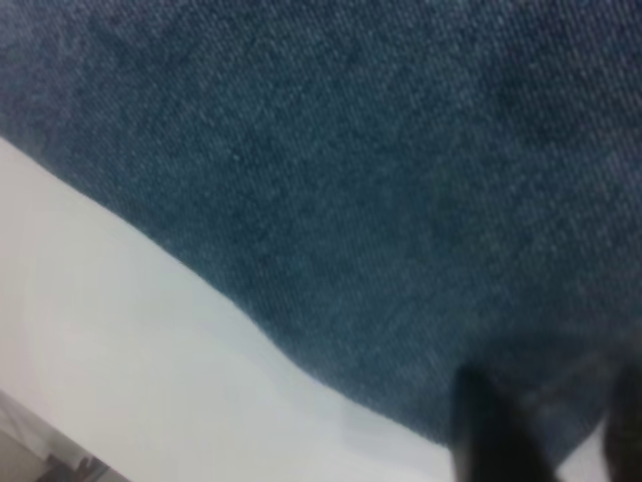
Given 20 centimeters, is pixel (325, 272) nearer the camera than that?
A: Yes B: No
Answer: A: Yes
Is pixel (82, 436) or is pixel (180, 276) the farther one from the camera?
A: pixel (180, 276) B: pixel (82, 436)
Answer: B: pixel (82, 436)
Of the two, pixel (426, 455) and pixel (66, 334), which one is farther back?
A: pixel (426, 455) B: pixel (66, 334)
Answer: B: pixel (66, 334)
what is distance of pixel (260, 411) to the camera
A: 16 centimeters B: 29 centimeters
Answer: A: 16 centimeters
